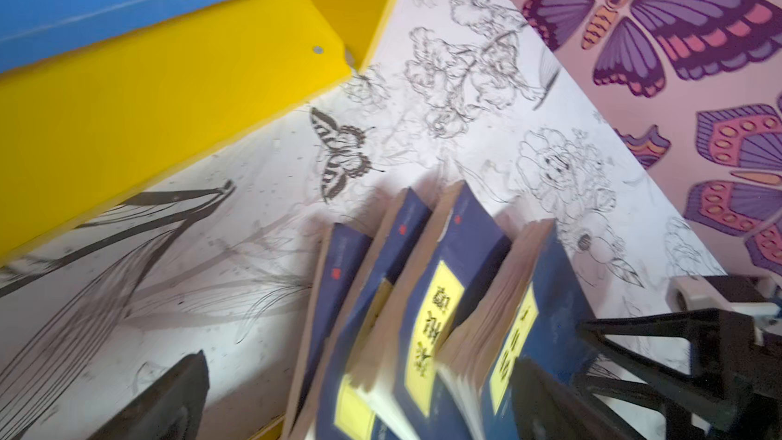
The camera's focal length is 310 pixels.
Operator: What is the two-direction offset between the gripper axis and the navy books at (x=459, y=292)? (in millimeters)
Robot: right: 79 mm and down: 78 mm
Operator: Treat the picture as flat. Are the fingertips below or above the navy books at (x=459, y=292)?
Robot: below
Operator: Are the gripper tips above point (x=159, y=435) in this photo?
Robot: yes
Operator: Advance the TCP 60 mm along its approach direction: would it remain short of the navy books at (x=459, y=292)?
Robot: yes
